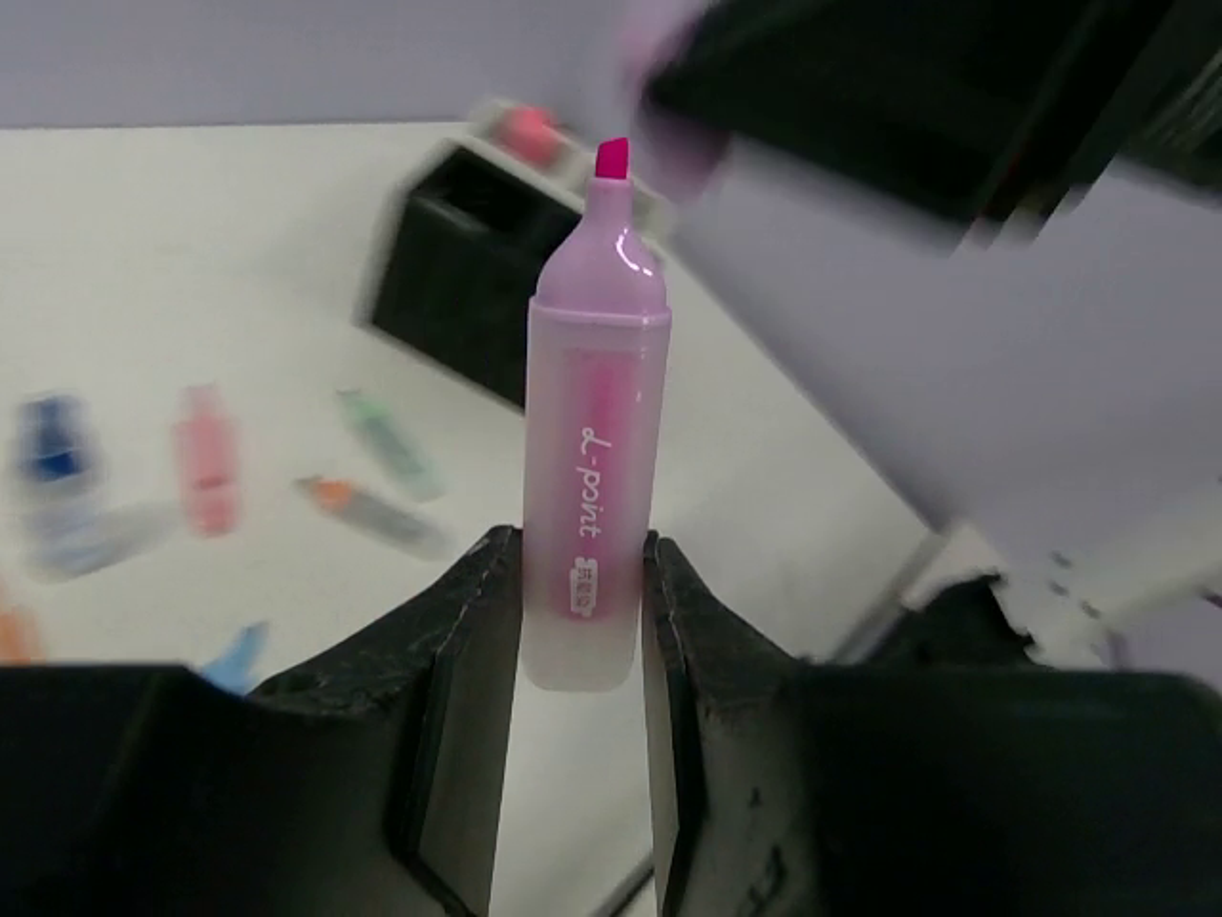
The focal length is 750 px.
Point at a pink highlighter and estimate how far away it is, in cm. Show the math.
Pixel: (600, 314)
Edge pixels: (525, 411), (659, 416)
Span in pixels = √((659 - 525)² + (416 - 411)²) = 134 px
Actual span ≈ 2.3 cm
Depth = focal length × actual span / span in pixels = 750 × 2.3 / 134 = 12.9 cm
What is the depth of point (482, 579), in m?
0.114
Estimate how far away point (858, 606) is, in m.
0.671
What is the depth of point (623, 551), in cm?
13.5
